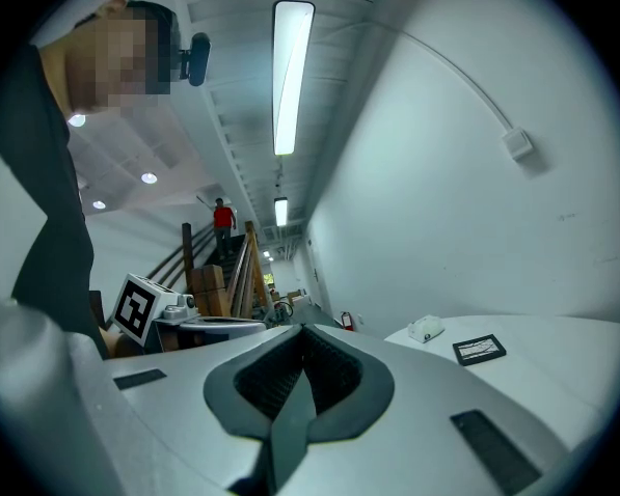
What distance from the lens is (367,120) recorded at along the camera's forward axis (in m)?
0.928

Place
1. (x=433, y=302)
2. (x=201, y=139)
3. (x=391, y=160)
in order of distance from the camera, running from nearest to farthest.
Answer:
(x=433, y=302)
(x=391, y=160)
(x=201, y=139)

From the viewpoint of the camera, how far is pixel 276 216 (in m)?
2.803

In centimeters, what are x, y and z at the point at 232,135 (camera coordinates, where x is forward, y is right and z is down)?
(126.4, -76.3, -112.3)

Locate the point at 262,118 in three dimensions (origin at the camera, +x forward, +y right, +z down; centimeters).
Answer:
(118.8, -43.6, -120.8)

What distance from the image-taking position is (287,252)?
500.4cm

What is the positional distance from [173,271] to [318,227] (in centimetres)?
264.8

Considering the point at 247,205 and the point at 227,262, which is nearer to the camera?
the point at 247,205

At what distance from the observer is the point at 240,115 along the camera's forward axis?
3.561 feet

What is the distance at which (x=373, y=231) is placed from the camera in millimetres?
1243

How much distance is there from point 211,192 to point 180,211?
318.1cm

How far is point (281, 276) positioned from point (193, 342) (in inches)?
209.65

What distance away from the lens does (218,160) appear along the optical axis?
4.199 feet

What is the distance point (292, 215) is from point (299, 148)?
6.324 ft

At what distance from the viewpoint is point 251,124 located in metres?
1.212

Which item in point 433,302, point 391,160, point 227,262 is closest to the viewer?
point 433,302

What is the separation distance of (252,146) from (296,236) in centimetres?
300.4

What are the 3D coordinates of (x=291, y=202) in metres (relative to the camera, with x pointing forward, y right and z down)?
(3.071, -0.373, -0.910)

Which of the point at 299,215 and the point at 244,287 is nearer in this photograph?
the point at 244,287

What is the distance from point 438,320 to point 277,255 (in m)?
5.013

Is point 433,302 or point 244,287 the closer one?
point 433,302

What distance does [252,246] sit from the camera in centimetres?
277.8

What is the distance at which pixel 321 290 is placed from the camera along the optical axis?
11.692 ft
